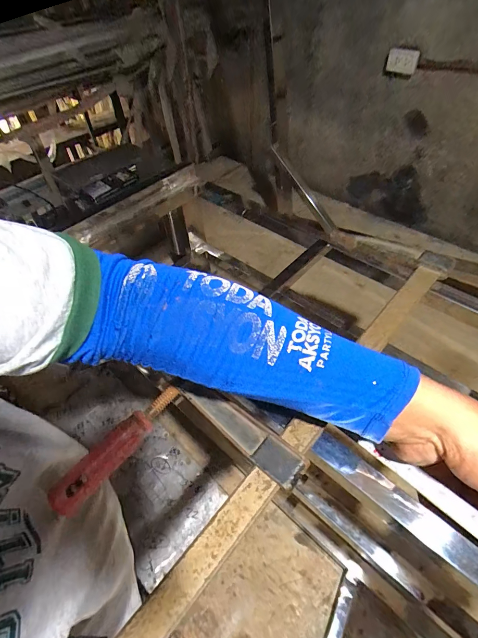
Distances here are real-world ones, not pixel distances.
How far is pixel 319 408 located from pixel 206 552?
0.144 m

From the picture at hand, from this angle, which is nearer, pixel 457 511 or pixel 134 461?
pixel 457 511

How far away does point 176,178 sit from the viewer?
608 millimetres

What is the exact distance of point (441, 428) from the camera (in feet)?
0.774

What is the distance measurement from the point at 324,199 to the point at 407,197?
2.377ft

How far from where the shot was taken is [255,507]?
0.270 m

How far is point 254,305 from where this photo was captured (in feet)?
0.848

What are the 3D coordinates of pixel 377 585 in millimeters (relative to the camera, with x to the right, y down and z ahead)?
(220, 425, 511)

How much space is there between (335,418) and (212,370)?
0.108 m

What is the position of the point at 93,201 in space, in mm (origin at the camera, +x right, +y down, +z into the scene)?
(-400, -321, 882)

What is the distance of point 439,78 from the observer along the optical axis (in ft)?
4.442

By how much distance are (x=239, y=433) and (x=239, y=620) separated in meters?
0.403

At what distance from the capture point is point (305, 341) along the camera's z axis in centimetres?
25.2

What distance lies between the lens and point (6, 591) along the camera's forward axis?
8.67 inches

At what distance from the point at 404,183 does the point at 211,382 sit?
1.817m

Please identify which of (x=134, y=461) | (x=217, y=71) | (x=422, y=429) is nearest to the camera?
(x=422, y=429)

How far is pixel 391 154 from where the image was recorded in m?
1.633

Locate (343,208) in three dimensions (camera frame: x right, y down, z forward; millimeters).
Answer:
(392, -411, 1198)

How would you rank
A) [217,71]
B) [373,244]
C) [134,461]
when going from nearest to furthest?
[373,244] < [134,461] < [217,71]

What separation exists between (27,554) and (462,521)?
13.70 inches

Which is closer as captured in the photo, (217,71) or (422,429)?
(422,429)

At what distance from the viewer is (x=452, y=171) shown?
4.859 feet

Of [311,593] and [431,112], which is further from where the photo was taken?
[431,112]
